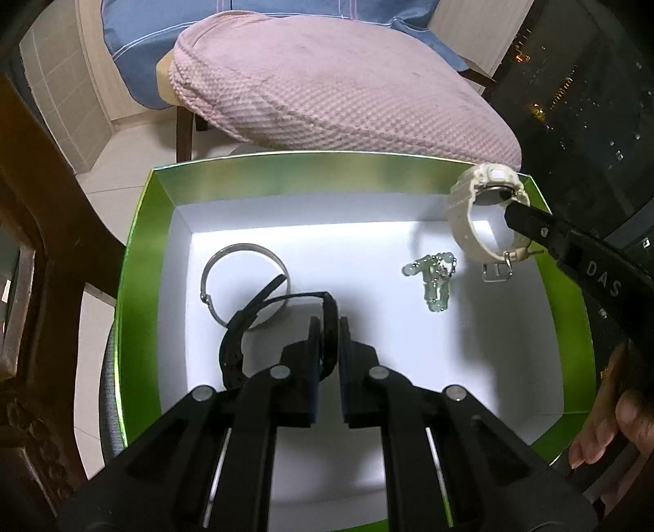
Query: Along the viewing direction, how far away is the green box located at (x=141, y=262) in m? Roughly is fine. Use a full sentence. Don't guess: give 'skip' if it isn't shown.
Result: The range from the camera to the green box located at (x=141, y=262) is 0.10 meters.
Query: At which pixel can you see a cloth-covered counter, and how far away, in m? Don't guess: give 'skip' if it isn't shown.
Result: skip
